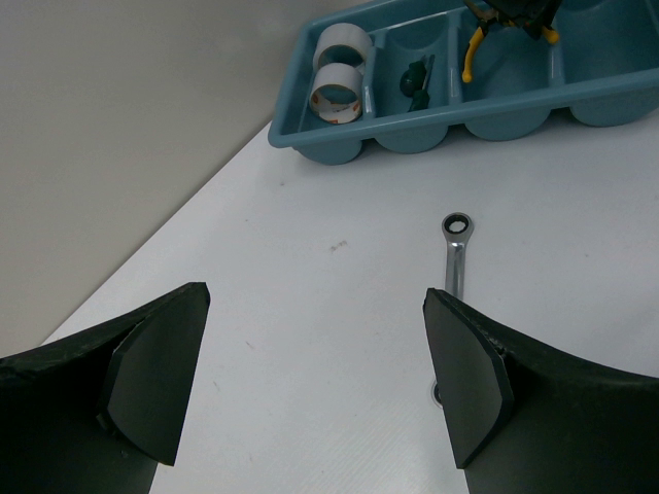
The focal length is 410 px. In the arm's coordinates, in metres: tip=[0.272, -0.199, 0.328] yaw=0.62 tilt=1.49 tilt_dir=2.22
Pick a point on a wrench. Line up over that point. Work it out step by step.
Wrench: at (456, 225)
Spot straight below the gripper: (436, 439)
Offset right in the picture ≈ 0.058 m
Offset up in the picture ≈ 0.238 m
Picture right, in the arm's axes = (cos(yaw), sin(yaw)) = (cos(0.62), sin(0.62)) = (0.814, 0.581)
Picture up, in the arm's axes = (-sin(yaw), cos(yaw)) = (-0.581, 0.814)
Move = offset right × picture right + offset up × picture up = 0.058 × (0.814, 0.581) + 0.238 × (-0.581, 0.814) = (-0.091, 0.227) m
Target = tip + move = (0.272, -0.199) + (-0.091, 0.227) = (0.181, 0.028) m
Length of the move = √((-0.091)² + 0.227²) = 0.245 m
Lined up already (within 0.02 m)? 0.245 ≥ 0.02, so no
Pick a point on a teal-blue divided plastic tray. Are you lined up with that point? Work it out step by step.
Teal-blue divided plastic tray: at (602, 97)
Spot straight below the gripper: (436, 439)
Offset right in the picture ≈ 0.233 m
Offset up in the picture ≈ 0.311 m
Picture right, in the arm's axes = (cos(yaw), sin(yaw)) = (cos(0.62), sin(0.62)) = (0.814, 0.581)
Picture up, in the arm's axes = (-sin(yaw), cos(yaw)) = (-0.581, 0.814)
Move = offset right × picture right + offset up × picture up = 0.233 × (0.814, 0.581) + 0.311 × (-0.581, 0.814) = (0.009, 0.389) m
Target = tip + move = (0.272, -0.199) + (0.009, 0.389) = (0.281, 0.190) m
Length of the move = √(0.009² + 0.389²) = 0.389 m
Lined up (within 0.02 m)? 0.389 ≥ 0.02, so no
